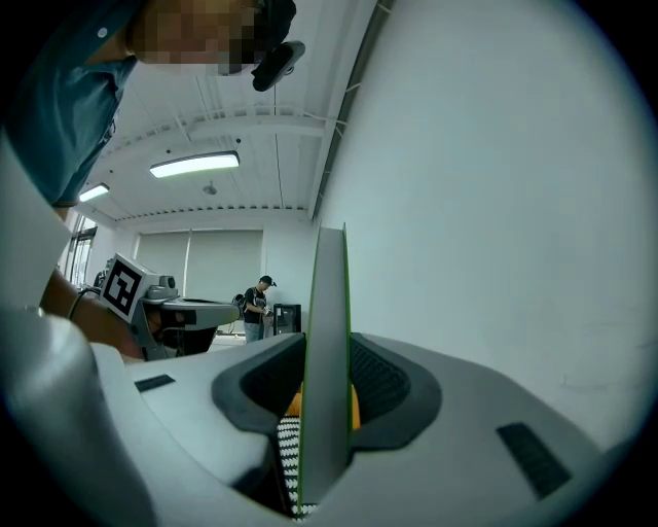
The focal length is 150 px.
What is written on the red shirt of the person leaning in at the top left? That person's shirt isn't red; it's blue-teal, and no writing can be made out on it.
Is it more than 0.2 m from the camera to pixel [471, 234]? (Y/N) Y.
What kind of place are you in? An indoor room with white walls
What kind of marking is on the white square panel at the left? A black and white fiducial marker
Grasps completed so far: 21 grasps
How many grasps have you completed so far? I have completed 21 grasps so far.
